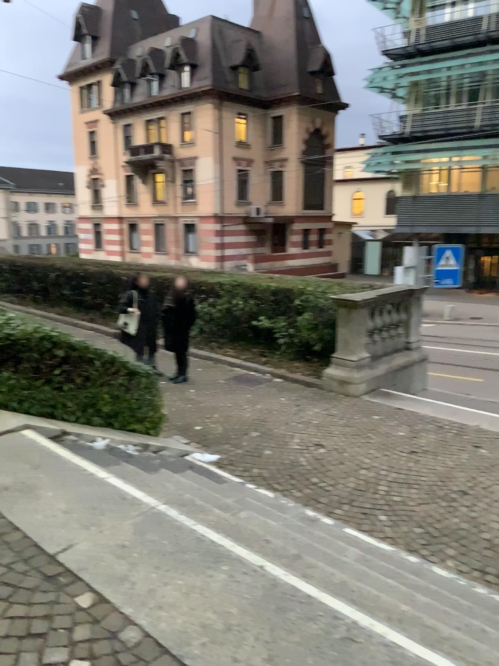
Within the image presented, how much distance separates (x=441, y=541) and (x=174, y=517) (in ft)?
7.92

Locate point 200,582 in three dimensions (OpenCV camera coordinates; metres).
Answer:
(-0.22, 1.15, 2.48)

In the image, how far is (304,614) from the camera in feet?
7.54

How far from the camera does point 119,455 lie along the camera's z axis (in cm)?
402

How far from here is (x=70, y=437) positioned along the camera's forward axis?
14.0ft

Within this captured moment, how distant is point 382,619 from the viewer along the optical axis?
234 cm

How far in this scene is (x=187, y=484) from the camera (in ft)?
12.4

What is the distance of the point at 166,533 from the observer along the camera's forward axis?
287 centimetres

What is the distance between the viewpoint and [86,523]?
2971 millimetres

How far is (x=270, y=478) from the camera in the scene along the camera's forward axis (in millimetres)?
4938

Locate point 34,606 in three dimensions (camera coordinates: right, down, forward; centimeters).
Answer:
(-90, 117, 231)

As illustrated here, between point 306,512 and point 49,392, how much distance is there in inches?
98.8

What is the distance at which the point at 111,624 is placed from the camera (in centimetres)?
223

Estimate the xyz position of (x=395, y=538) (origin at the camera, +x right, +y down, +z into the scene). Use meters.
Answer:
(1.12, 1.62, 4.22)
